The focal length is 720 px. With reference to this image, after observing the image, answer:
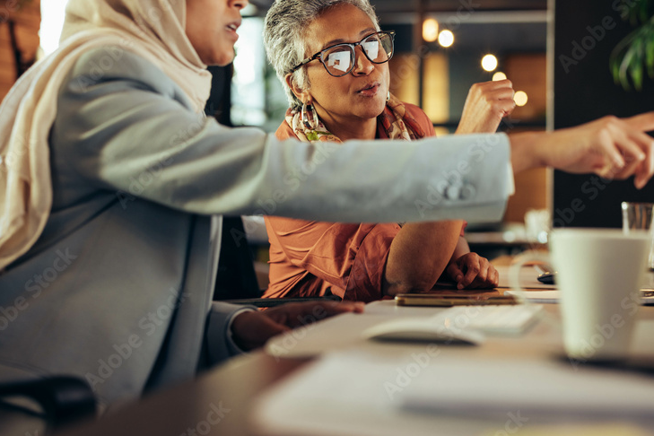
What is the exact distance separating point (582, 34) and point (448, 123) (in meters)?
2.89

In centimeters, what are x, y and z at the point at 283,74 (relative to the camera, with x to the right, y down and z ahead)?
(-11, -37, 187)

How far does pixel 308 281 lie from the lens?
1.55 m

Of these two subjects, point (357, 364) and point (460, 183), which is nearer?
point (357, 364)

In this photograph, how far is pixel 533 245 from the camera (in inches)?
162

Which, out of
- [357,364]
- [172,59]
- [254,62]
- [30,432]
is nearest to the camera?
[357,364]

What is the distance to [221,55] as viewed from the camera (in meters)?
1.11

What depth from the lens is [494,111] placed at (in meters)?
1.30

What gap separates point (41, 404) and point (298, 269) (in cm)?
99

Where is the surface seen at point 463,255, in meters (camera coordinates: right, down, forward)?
(0.28, 0.08, 1.46)

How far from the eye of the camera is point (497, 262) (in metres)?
2.23

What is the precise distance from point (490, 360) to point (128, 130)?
19.4 inches

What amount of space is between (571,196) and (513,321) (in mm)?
3469

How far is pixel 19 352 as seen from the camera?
2.59ft

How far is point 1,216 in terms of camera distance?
2.97ft

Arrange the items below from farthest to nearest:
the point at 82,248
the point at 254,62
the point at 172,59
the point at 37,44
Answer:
the point at 254,62
the point at 37,44
the point at 172,59
the point at 82,248

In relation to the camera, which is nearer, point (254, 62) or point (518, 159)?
point (518, 159)

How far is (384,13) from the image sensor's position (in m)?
6.73

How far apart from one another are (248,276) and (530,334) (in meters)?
1.07

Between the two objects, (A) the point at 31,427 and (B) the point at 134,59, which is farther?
(B) the point at 134,59

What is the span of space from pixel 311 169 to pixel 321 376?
360 millimetres

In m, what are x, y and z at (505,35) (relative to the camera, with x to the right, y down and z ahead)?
(1.78, -1.82, 7.08)

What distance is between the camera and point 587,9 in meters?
3.93
